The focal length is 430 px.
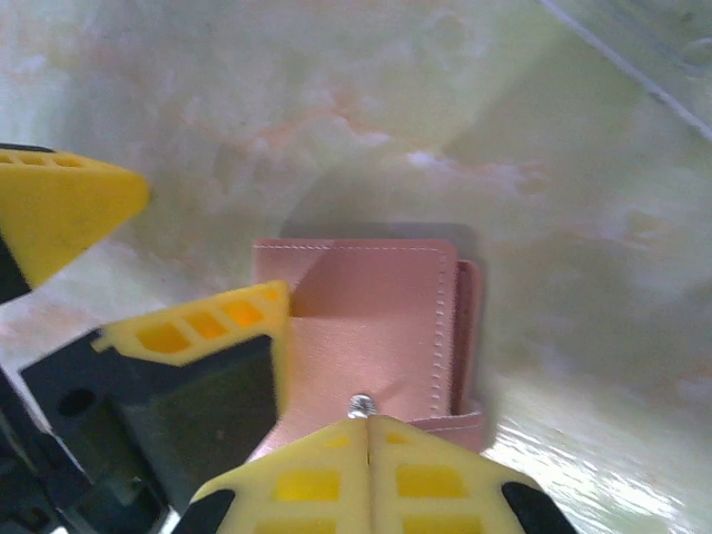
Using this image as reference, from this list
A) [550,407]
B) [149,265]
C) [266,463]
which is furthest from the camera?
[149,265]

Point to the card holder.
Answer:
[367, 323]

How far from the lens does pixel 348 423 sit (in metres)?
0.086

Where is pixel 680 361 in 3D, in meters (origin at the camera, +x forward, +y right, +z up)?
(0.107, 0.080, -0.023)

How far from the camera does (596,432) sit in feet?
0.384

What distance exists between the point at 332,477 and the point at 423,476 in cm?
1.5

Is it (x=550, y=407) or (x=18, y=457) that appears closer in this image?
(x=18, y=457)

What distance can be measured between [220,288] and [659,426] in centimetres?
15.4

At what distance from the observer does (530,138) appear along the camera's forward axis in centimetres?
12.0

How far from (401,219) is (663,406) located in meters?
0.087

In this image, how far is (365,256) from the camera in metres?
0.140

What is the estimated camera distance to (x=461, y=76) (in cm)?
12.7

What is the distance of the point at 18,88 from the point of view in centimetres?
23.9

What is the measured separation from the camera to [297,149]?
15.6 cm

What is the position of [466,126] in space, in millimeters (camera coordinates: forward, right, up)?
(128, 32, 42)

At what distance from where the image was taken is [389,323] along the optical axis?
0.136 meters

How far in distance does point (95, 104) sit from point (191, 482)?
7.47 inches

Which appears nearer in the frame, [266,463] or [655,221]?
[266,463]
